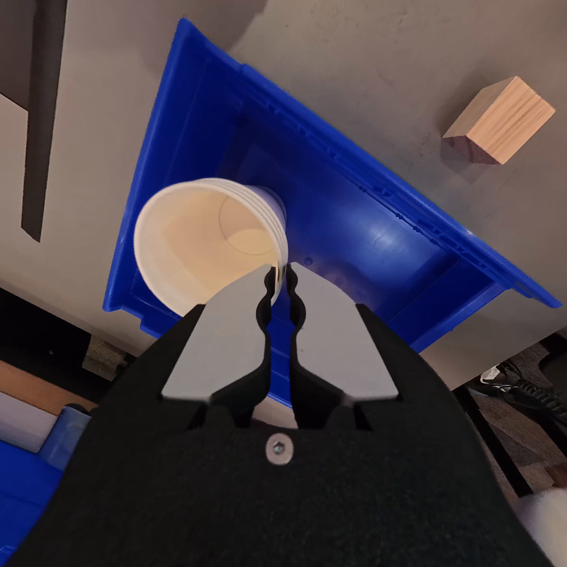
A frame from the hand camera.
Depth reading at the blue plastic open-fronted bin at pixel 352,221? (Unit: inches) 9.7
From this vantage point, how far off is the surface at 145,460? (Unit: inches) 1.9
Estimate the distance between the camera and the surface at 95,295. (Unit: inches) 13.4
